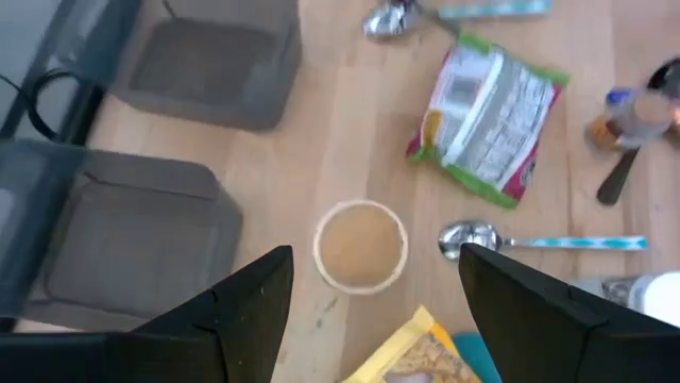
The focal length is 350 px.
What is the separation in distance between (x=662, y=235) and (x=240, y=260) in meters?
0.38

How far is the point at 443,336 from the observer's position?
248mm

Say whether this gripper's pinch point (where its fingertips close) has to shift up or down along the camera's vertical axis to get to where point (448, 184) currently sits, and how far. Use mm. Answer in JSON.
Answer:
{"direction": "up", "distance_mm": 29}

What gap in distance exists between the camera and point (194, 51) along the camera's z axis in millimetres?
385

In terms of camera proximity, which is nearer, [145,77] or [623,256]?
[623,256]

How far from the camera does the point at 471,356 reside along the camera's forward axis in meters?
0.28

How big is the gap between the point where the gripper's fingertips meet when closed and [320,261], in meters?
0.10

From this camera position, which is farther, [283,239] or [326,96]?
[326,96]

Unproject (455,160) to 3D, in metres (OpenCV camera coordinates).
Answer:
(0.101, -0.031, 0.309)

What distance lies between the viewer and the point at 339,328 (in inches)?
11.79

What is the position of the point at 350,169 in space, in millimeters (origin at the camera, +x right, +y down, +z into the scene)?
(7, -25, 338)

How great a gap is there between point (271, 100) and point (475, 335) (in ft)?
0.91

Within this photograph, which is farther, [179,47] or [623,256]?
[179,47]

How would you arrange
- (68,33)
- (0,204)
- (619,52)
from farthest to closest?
(619,52)
(68,33)
(0,204)

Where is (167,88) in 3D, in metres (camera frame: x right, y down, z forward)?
(-0.192, -0.116, 0.374)

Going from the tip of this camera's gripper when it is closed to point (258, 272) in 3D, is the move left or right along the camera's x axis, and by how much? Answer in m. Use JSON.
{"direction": "left", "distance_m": 0.031}

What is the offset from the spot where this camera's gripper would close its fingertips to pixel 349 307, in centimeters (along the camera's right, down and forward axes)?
(-0.5, 8.0, 19.4)

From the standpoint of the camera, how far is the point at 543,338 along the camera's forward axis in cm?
6.8

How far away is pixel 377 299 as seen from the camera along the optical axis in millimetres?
304

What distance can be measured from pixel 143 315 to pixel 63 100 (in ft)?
0.79

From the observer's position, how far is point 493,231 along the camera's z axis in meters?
0.31

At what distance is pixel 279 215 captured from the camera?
33.0 cm

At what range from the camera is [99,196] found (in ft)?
1.13

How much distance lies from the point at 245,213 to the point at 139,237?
0.11 m

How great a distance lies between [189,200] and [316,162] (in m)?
0.13

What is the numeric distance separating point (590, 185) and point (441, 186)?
138 mm

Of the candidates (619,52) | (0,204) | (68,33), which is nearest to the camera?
(0,204)
